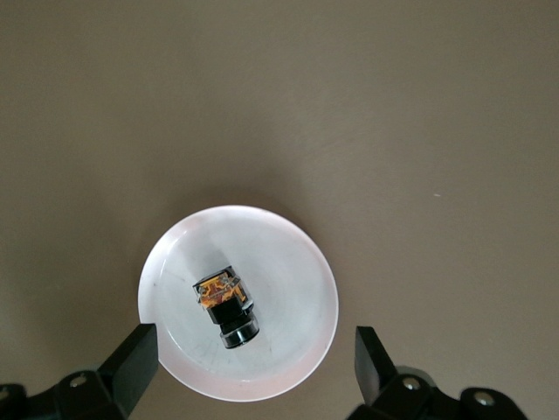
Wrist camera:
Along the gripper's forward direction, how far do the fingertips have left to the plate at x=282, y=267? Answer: 14.9 centimetres
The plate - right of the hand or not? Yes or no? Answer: yes
